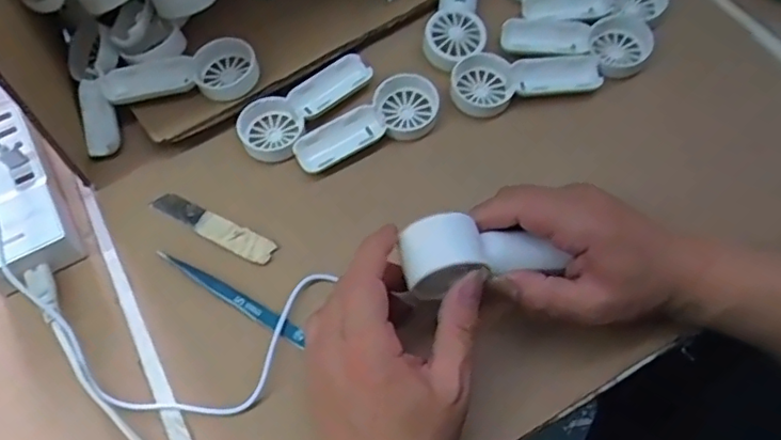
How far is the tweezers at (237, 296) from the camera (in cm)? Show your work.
Opposite edges: (157, 252), (304, 339)
Actual size parallel to the image plane ≈ 11.4 cm
Apparent size = √((304 - 157)² + (339 - 252)²) = 171 px
Focal length ≈ 620 px
Distance from the camera = focal length · actual size / apparent size = 620 · 11.4 / 171 = 41.3 cm
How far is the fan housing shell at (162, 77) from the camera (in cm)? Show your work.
Opposite edges: (110, 102), (257, 59)
Actual size parallel to the image plane ≈ 11.5 cm
Apparent size = √((257 - 110)² + (102 - 59)²) = 153 px
Distance from the camera = focal length · actual size / apparent size = 620 · 11.5 / 153 = 46.6 cm
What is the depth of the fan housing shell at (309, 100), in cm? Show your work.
Opposite edges: (240, 140), (373, 74)
Actual size parallel to the image plane ≈ 11.2 cm
Apparent size = √((373 - 240)² + (140 - 74)²) = 148 px
Distance from the camera = focal length · actual size / apparent size = 620 · 11.2 / 148 = 46.9 cm
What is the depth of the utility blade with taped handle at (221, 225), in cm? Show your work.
Opposite edges: (156, 198), (272, 256)
Actual size parallel to the image plane ≈ 9.1 cm
Apparent size = √((272 - 156)² + (256 - 198)²) = 130 px
Distance from the camera = focal length · actual size / apparent size = 620 · 9.1 / 130 = 43.4 cm
